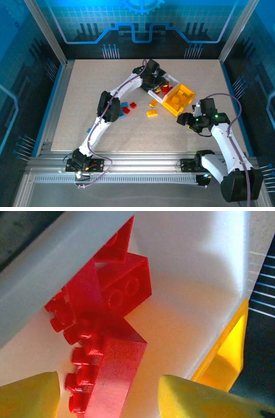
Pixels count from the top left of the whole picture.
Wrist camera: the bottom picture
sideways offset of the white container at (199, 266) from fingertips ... 0.058 meters to the right
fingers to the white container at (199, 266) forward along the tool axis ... 0.073 meters
